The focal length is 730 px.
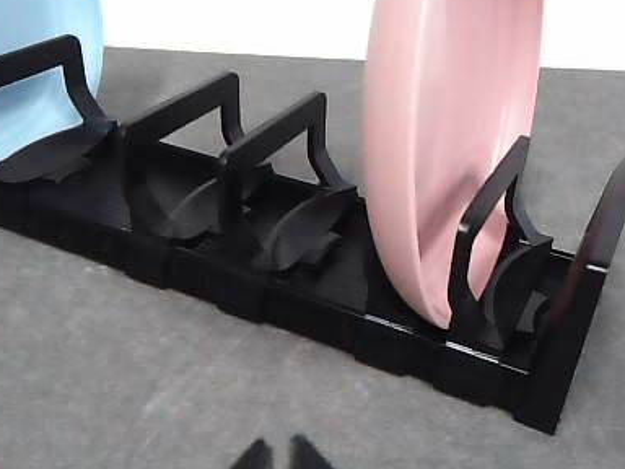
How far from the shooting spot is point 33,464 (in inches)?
10.29

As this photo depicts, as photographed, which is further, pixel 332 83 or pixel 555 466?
pixel 332 83

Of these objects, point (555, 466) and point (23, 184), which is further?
point (23, 184)

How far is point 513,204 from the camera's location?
0.386 m

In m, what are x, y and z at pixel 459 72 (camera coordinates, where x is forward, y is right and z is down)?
(0.357, 0.069, -0.076)

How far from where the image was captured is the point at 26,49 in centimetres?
42.6

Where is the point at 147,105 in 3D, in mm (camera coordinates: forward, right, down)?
(578, -129, -101)

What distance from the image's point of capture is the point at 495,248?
1.250 ft

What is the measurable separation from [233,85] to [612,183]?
20.9 centimetres

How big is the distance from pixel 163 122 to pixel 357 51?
0.375 m

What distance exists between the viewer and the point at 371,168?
0.854 feet

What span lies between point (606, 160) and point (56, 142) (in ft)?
1.237

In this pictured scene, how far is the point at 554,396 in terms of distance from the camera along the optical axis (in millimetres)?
290

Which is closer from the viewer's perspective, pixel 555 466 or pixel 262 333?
pixel 555 466

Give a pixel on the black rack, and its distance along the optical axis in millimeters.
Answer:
(280, 248), 365 millimeters

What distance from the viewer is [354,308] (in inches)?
12.66

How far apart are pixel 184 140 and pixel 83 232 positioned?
163 mm

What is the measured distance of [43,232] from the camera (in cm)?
39.0
